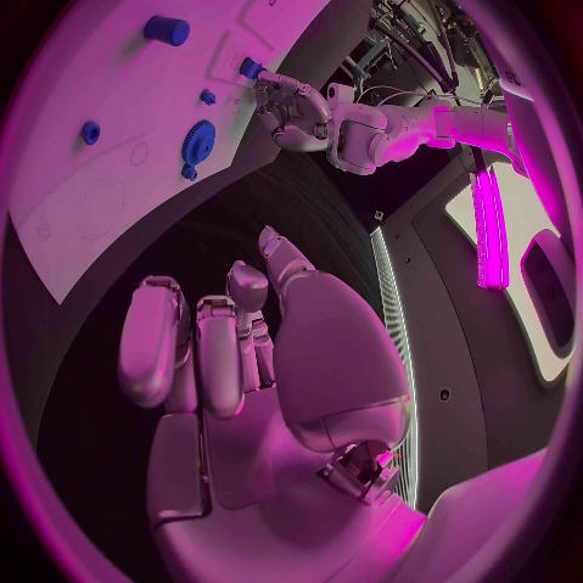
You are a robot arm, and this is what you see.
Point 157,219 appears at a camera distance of 22.8 centimeters.
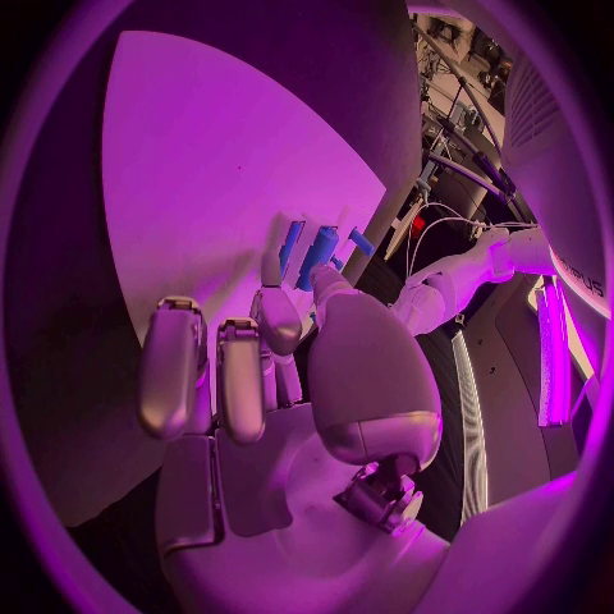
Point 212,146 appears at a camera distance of 6.0 centimeters.
